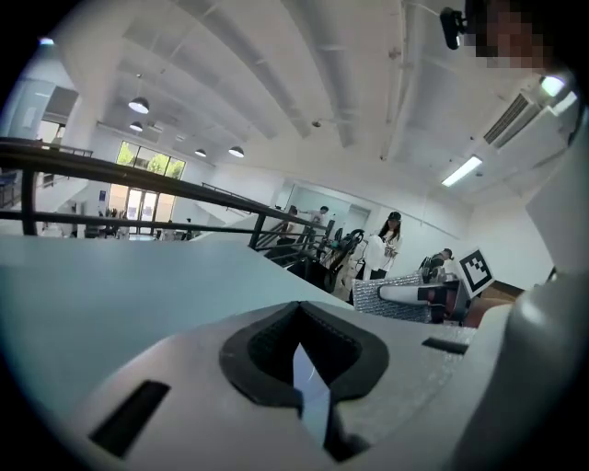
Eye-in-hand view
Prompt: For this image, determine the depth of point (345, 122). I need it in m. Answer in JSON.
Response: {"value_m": 2.726}

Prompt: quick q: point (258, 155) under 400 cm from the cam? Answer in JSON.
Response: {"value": false}

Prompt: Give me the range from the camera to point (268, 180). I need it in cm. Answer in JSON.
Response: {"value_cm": 472.8}

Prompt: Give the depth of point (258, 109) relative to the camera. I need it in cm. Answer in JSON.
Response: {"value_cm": 309.0}

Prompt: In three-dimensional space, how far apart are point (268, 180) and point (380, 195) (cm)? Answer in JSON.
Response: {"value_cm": 365.4}

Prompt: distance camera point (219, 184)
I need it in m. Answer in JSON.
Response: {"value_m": 5.579}

